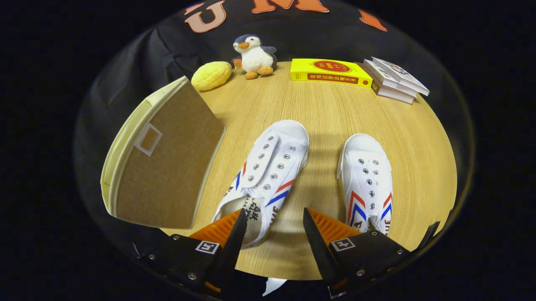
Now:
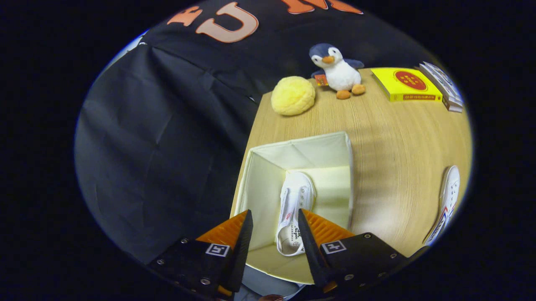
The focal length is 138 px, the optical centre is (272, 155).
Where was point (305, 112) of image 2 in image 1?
[214, 89]
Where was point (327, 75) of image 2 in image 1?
[242, 59]
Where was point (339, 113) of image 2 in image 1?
[238, 89]
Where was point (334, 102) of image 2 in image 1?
[241, 81]
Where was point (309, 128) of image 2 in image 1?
[208, 100]
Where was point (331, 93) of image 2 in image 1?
[244, 76]
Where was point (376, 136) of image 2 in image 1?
[256, 105]
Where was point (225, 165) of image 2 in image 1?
hidden
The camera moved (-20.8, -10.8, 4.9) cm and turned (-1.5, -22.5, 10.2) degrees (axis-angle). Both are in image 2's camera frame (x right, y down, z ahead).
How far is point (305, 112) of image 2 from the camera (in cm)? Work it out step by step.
Match in image 1: (214, 89)
Lens distortion: too large to triangulate
Depth: about 45.9 cm
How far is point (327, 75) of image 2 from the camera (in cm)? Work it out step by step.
Match in image 1: (242, 59)
Lens distortion: too large to triangulate
Depth: about 34.3 cm
